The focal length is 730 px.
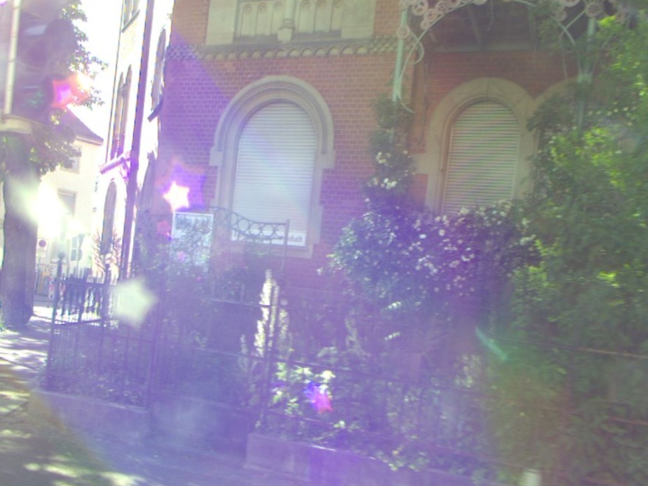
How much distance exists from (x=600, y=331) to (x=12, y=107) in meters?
4.09

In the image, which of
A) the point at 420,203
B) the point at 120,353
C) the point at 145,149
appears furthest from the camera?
the point at 145,149

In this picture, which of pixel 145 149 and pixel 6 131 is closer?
pixel 6 131

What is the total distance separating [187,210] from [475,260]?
417 cm

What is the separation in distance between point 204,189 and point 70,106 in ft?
28.7

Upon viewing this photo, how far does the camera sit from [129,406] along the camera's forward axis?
635cm

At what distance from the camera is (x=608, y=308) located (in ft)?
17.6

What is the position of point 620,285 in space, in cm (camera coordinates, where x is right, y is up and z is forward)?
(220, -33, 594)

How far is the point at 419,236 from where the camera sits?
30.8ft

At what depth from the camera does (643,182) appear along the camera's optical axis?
572 centimetres

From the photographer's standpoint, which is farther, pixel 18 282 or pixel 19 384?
pixel 18 282

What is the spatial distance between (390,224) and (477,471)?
412cm

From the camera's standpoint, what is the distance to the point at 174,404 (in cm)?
598

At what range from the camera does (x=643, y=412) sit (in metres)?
5.18

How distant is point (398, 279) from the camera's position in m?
8.97

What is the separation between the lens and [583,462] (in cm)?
531

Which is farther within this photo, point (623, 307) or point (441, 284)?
point (441, 284)

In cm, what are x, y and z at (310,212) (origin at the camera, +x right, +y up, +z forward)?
(-25, 47, 1199)

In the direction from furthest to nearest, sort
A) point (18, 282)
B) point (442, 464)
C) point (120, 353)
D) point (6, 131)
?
point (18, 282), point (120, 353), point (442, 464), point (6, 131)

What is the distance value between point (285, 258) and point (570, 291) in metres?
4.92

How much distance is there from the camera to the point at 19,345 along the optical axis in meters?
12.5

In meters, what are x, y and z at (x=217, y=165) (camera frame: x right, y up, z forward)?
(-1.84, 1.26, 12.46)

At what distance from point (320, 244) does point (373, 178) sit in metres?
2.36
